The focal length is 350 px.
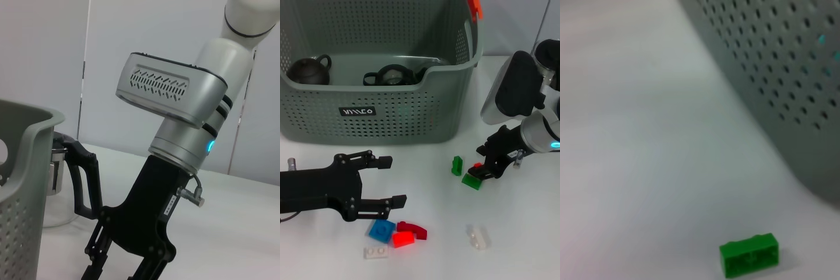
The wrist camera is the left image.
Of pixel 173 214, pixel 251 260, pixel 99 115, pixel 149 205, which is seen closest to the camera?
pixel 149 205

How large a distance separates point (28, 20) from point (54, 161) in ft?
0.933

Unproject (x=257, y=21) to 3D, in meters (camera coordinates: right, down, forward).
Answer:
(0.119, -0.120, 0.368)

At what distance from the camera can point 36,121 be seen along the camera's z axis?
313 mm

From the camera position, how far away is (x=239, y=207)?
2.180ft

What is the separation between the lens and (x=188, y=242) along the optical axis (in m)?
0.517

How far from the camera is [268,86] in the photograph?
79.7cm

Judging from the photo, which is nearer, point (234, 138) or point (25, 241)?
point (25, 241)

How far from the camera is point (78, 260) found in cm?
43.3

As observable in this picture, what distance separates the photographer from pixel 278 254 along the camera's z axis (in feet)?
1.735

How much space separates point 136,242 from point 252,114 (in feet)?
1.874

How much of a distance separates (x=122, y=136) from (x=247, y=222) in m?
0.389

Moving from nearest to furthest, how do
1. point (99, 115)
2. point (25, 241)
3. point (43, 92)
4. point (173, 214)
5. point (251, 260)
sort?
point (25, 241) < point (251, 260) < point (173, 214) < point (43, 92) < point (99, 115)

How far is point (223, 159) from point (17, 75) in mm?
501

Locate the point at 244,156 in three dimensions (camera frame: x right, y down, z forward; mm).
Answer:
(244, 38, 845)

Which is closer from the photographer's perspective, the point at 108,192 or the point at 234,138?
the point at 108,192

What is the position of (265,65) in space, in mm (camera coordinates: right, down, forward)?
(271, -162, 787)

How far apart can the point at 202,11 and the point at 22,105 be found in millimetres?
579

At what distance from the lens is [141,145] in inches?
34.97

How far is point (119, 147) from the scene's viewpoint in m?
0.901

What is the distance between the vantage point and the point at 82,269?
0.418 m

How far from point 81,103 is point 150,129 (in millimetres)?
185

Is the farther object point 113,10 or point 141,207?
point 113,10
